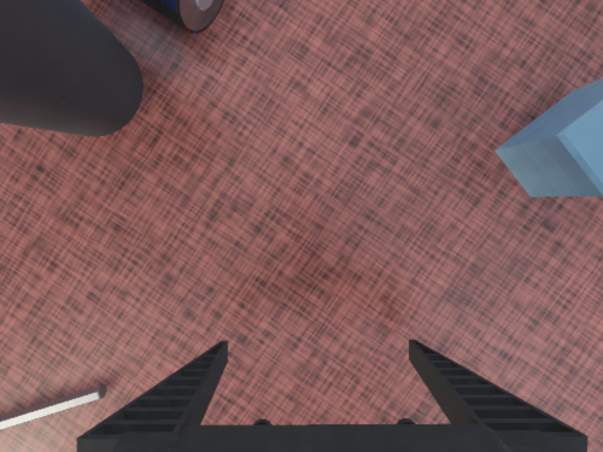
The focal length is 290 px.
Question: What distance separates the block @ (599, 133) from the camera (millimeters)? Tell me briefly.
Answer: Depth: 100 mm.

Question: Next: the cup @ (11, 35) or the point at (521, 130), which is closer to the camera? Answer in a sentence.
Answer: That would be the cup @ (11, 35).

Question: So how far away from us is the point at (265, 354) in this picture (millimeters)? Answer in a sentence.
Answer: That's 147 mm.

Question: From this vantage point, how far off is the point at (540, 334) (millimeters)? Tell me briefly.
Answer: Somewhere near 144 mm.

